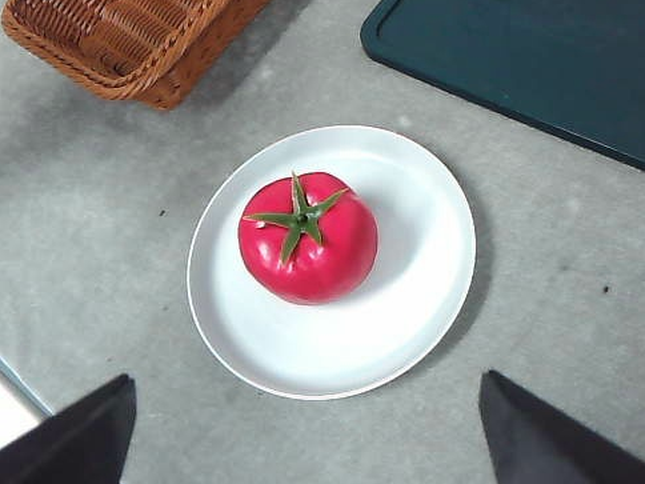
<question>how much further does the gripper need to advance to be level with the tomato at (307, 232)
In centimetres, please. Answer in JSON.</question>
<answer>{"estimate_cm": 20.6}</answer>
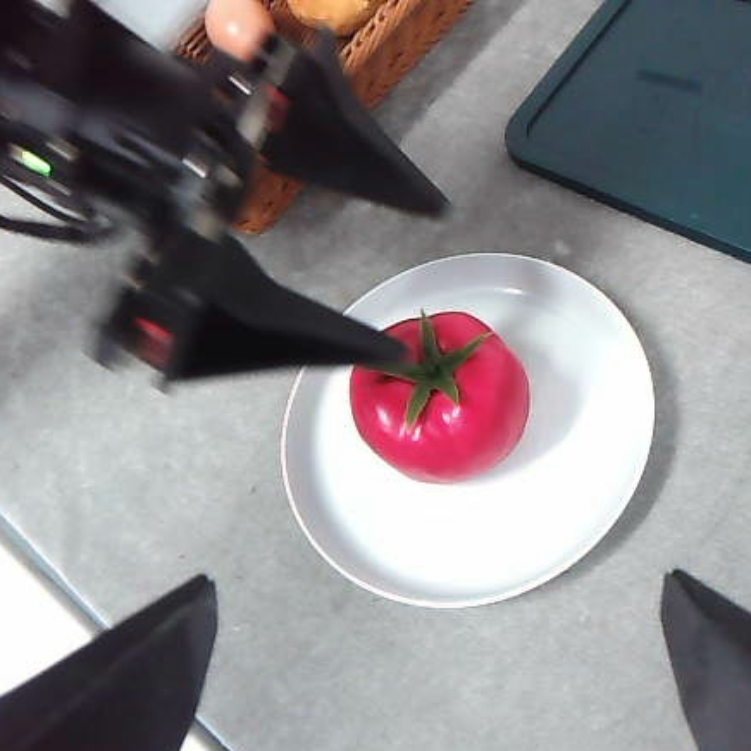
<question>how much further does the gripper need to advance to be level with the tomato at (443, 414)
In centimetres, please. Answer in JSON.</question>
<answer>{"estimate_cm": 20.0}</answer>
